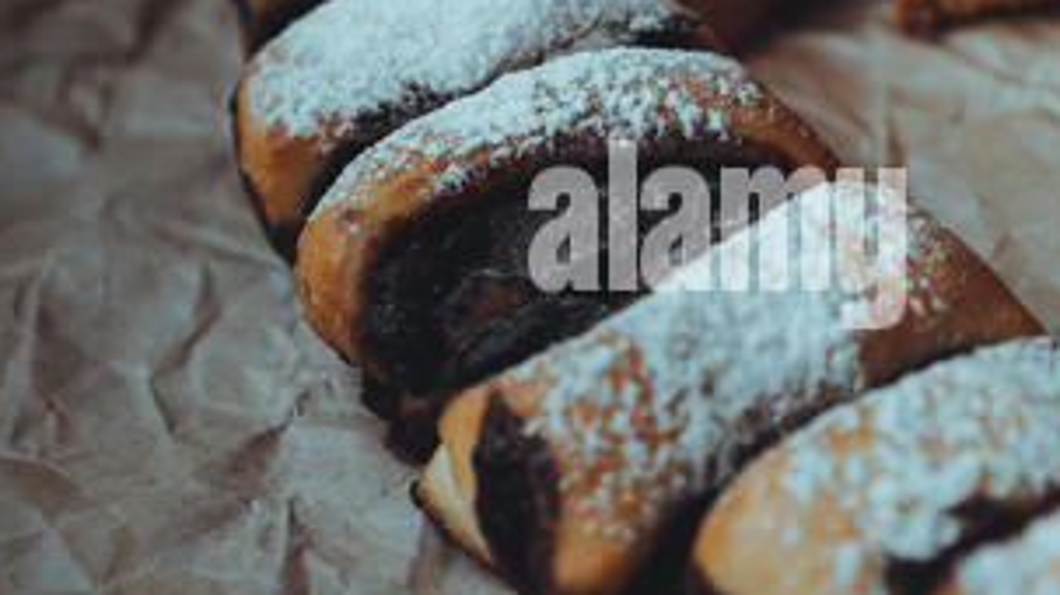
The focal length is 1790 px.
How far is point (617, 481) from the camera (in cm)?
20.7
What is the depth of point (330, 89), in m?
0.255
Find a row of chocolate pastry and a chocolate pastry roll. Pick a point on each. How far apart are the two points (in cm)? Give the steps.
Row of chocolate pastry: pixel (750, 383), depth ~ 21.3 cm
Chocolate pastry roll: pixel (697, 390), depth ~ 21.1 cm
Offset across the image ~ 0.6 cm
Depth offset = 21.3 - 21.1 = 0.2 cm
Distance = sqrt(offset across the image**2 + depth offset**2) = sqrt(0.6**2 + 0.2**2) = 0.6 cm
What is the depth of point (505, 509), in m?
0.212
